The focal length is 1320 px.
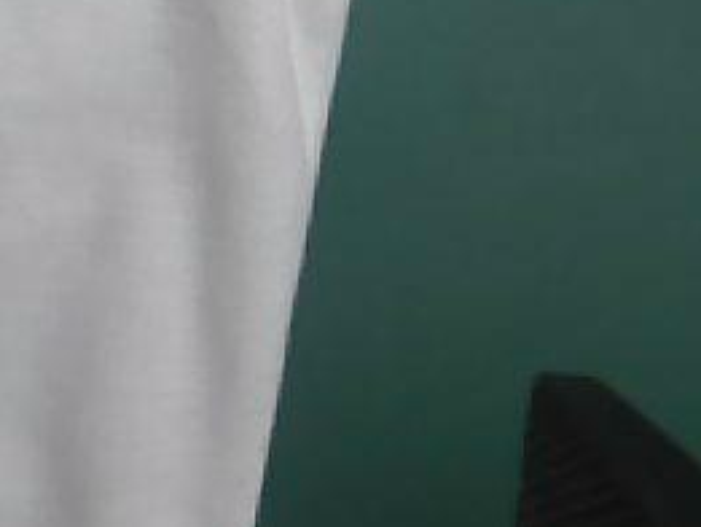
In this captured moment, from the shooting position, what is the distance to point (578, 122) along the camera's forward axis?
218 millimetres

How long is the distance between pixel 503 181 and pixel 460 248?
1.3 cm

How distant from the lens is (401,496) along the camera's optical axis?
0.745 ft

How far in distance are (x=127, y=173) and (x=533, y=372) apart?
0.247 feet

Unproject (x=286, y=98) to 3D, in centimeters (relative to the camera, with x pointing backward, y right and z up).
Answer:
(-20.5, -1.0, 2.6)

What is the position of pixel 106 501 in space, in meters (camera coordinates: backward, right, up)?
(-0.215, -0.039, -0.038)

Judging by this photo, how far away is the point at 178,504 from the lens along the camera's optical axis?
8.57 inches

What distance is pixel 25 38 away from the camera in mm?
193

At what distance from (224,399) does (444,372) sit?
3.7 centimetres

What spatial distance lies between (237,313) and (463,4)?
0.060m

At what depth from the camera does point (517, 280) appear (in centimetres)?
22.2

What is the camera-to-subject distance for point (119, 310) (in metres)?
0.207

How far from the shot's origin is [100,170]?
20.1cm

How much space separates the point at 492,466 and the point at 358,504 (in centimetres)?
2.3

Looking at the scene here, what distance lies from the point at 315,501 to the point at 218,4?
8.3cm

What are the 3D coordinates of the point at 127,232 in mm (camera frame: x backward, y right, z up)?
(-205, -35, 5)

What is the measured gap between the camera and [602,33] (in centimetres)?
21.5

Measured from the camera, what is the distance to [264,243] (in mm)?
210
